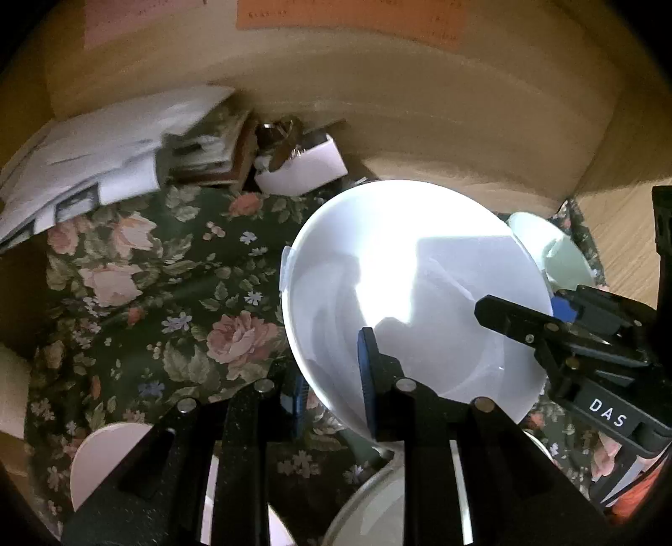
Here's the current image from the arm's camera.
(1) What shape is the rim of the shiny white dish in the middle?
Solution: Round
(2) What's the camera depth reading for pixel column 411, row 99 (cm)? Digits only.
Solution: 21.0
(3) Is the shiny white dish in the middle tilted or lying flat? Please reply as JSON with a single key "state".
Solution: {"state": "tilted"}
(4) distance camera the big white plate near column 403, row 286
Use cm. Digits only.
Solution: 15.4
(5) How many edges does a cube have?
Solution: Twelve edges
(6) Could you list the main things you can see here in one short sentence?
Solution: I can see a shiny white dish, other pale dishes, black grippers, a dark floral cloth, a stack of papers and a small white box.
